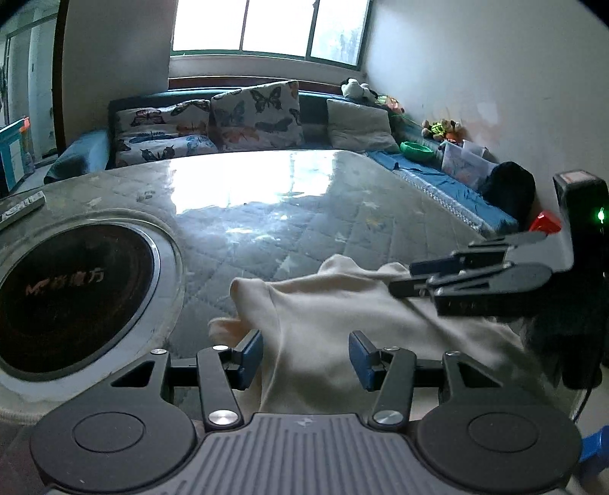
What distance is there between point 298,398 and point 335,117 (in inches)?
85.70

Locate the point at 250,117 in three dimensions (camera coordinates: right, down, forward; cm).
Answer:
(-37.2, -97.5, 161.2)

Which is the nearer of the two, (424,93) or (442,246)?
(442,246)

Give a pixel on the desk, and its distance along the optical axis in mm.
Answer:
(312, 213), 385 mm

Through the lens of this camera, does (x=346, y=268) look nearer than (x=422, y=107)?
Yes

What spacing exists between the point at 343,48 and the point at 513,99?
6.315 feet

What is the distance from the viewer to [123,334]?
194 millimetres

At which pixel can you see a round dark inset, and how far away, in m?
(72,293), 0.212 m

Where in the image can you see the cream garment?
[343,328]

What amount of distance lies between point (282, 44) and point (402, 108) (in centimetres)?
134.6

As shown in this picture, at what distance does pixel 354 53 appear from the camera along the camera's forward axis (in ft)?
8.122

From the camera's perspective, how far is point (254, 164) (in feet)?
1.679

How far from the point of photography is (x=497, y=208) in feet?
4.877

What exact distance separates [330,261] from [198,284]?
0.415ft

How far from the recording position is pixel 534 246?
173 millimetres

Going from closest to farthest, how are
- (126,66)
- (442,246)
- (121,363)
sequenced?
(121,363) → (442,246) → (126,66)

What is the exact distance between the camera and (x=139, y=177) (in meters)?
0.419

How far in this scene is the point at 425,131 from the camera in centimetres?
199.2

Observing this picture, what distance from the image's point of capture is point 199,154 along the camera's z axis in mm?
1409

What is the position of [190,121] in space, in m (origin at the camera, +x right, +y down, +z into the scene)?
(-0.715, -0.898, 1.447)
